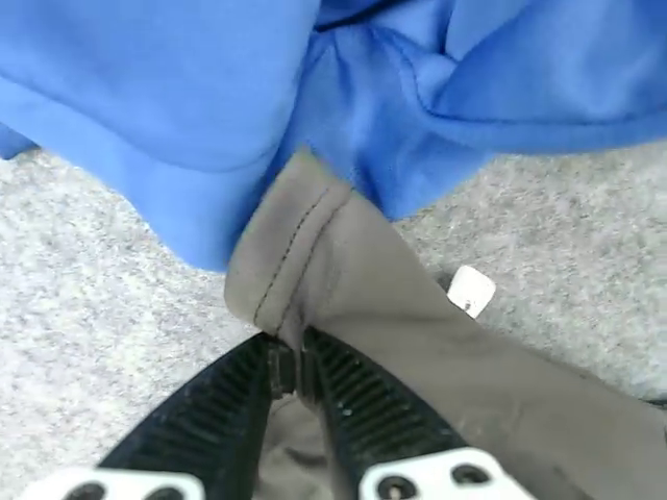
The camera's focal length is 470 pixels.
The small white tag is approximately 16 mm in width.
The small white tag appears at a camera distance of 170 mm.
